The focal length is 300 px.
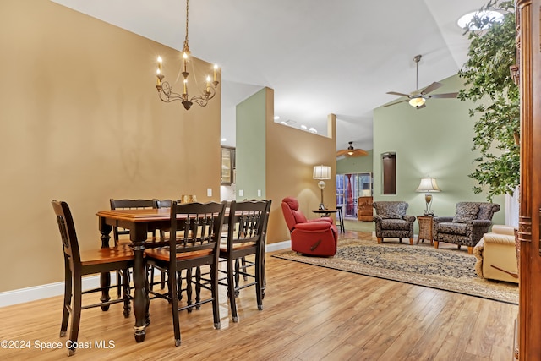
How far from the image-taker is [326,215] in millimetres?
6266

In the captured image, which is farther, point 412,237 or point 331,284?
point 412,237

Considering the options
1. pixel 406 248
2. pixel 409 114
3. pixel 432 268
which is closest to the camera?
pixel 432 268

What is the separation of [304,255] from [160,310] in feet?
9.09

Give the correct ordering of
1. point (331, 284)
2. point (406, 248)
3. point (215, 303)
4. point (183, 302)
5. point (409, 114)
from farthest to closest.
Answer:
point (409, 114) → point (406, 248) → point (331, 284) → point (183, 302) → point (215, 303)

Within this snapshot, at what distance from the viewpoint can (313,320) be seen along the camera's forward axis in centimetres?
247

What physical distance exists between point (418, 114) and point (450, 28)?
2.70 m

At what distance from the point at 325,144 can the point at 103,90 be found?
15.7 feet

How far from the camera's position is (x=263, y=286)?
2.95 meters

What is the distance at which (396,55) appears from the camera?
16.9 ft

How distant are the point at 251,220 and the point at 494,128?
194 cm

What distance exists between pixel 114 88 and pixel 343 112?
17.5 feet

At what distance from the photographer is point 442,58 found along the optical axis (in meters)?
5.58

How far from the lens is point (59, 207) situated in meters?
2.04

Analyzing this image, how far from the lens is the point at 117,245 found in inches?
108

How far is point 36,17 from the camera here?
3.07 m

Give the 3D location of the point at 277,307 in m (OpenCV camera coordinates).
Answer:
(0.07, 1.17, 2.76)

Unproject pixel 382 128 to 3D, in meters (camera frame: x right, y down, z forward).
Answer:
(2.86, -1.32, 7.62)

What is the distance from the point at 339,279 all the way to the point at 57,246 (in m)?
3.18

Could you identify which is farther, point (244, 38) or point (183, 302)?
point (244, 38)

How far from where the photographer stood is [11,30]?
2.92m

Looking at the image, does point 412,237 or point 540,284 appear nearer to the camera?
point 540,284

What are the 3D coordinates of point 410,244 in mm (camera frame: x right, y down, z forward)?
(2832, 1300, 6031)
